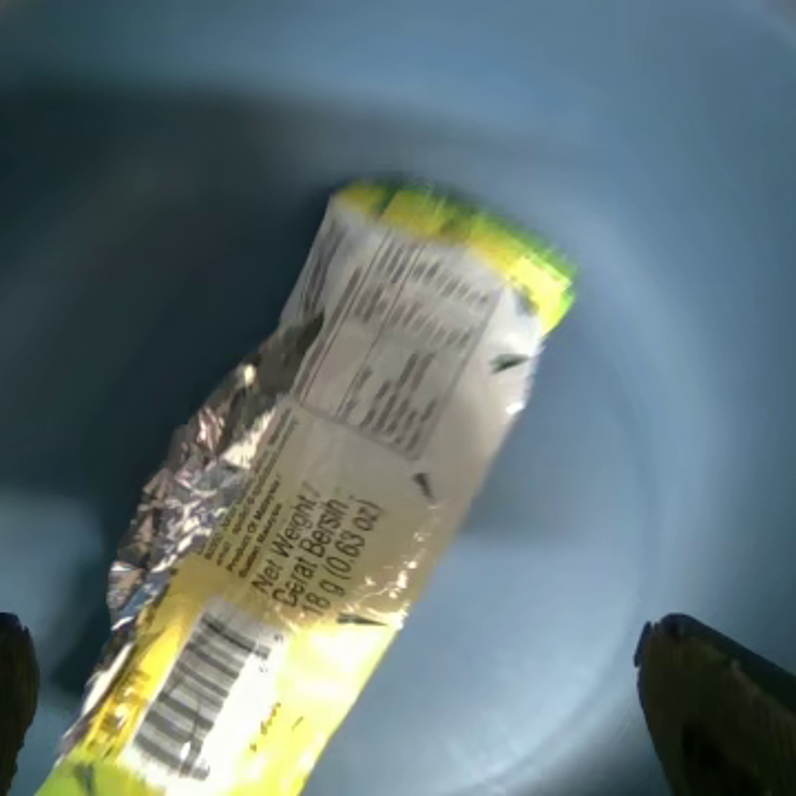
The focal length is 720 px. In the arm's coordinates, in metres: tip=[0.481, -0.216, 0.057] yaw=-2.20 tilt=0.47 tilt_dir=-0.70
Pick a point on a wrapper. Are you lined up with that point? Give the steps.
Wrapper: at (312, 487)
Spot straight below the gripper: (324, 609)
Gap right in the image ≈ -0.002 m
Gap up in the image ≈ 0.020 m
Image right, in the arm's axes = (cos(yaw), sin(yaw)) = (cos(-2.20), sin(-2.20)) = (-0.589, -0.808)
Image up, in the arm's axes = (-sin(yaw), cos(yaw)) = (0.808, -0.589)
Move = gap right × image right + gap up × image up = -0.002 × (-0.589, -0.808) + 0.020 × (0.808, -0.589) = (0.017, -0.010) m
New position = tip + move = (0.481, -0.216) + (0.017, -0.010) = (0.498, -0.226) m
Length of the move = √(0.017² + (-0.010)²) = 0.01972 m
Lined up (within 0.02 m)? 0.01972 < 0.02, so yes
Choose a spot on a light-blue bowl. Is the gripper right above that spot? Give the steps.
Light-blue bowl: at (763, 476)
Spot straight below the gripper: (324, 609)
Gap right in the image ≈ 0.084 m
Gap up in the image ≈ 0.020 m
Image right, in the arm's axes = (cos(yaw), sin(yaw)) = (cos(-2.20), sin(-2.20)) = (-0.589, -0.808)
Image up, in the arm's axes = (-sin(yaw), cos(yaw)) = (0.808, -0.589)
Move = gap right × image right + gap up × image up = 0.084 × (-0.589, -0.808) + 0.020 × (0.808, -0.589) = (-0.033, -0.080) m
New position = tip + move = (0.481, -0.216) + (-0.033, -0.080) = (0.448, -0.296) m
Length of the move = √((-0.033)² + (-0.080)²) = 0.087 m
Lined up (within 0.02 m)? 0.087 ≥ 0.02, so no
